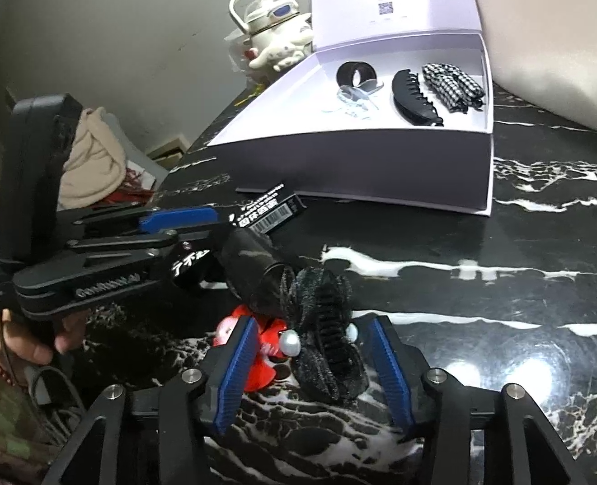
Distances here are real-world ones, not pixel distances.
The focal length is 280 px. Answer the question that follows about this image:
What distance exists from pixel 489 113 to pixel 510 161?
70 millimetres

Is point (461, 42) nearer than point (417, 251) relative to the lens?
No

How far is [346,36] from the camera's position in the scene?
0.281m

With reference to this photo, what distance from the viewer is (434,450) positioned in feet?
0.138

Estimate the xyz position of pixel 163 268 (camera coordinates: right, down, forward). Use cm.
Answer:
(-6.8, 1.3, 12.9)

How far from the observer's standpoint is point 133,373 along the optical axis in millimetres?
185

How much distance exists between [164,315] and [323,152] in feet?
0.586

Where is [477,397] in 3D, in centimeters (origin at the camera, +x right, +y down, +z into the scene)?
(5.2, 4.6, 6.0)

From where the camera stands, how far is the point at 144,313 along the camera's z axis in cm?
22.4

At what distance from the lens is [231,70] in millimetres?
646

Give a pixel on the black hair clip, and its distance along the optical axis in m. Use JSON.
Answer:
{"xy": [325, 333], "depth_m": 0.107}

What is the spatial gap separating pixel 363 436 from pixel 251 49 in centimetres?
44.3

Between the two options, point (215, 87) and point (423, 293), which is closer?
point (423, 293)

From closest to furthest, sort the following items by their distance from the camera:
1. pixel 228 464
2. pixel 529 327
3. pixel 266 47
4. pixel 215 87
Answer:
1. pixel 529 327
2. pixel 228 464
3. pixel 266 47
4. pixel 215 87

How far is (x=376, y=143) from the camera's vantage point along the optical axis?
0.144 m

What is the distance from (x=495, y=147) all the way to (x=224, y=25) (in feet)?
2.270

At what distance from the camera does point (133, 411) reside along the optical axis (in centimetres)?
5.8

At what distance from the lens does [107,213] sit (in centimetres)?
16.7
